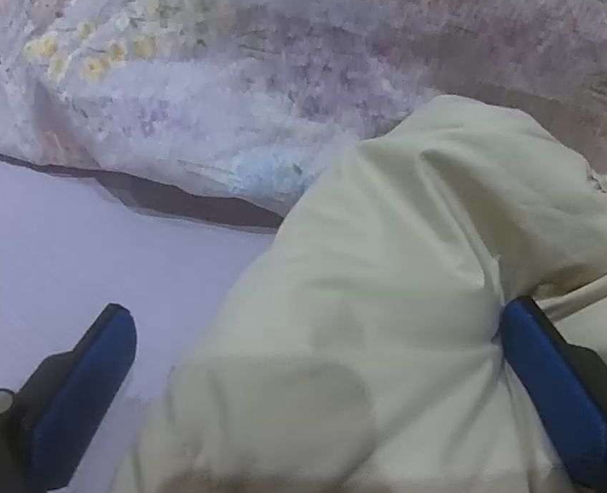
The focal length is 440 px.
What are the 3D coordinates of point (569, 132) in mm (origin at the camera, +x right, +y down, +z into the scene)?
(87, -35, 122)

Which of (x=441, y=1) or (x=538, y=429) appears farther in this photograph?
(x=441, y=1)

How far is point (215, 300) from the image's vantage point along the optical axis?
158mm

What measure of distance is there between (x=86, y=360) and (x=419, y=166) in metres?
0.092

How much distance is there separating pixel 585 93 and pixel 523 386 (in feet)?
0.298

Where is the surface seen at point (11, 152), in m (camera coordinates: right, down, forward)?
(-0.154, -0.044, 0.192)

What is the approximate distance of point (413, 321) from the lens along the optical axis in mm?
103

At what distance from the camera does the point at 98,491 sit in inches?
4.59

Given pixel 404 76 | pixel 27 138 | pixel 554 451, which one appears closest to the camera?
pixel 554 451

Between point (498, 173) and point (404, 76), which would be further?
point (404, 76)

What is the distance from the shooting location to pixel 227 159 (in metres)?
0.156

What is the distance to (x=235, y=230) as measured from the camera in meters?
0.176

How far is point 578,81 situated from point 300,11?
0.310 feet

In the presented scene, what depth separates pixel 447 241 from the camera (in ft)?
0.356

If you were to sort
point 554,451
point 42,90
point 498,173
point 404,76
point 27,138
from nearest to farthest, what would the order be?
point 554,451 → point 498,173 → point 404,76 → point 42,90 → point 27,138

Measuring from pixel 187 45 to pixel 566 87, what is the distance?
0.134 m

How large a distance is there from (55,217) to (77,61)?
7.0 centimetres

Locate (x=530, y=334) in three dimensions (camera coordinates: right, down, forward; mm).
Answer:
(55, 23, 98)

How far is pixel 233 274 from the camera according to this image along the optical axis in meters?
0.164

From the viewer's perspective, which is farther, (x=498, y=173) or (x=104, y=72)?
(x=104, y=72)

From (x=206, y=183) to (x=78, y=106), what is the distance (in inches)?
2.50

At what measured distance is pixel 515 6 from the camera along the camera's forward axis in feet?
0.349

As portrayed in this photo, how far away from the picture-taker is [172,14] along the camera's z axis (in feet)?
0.473
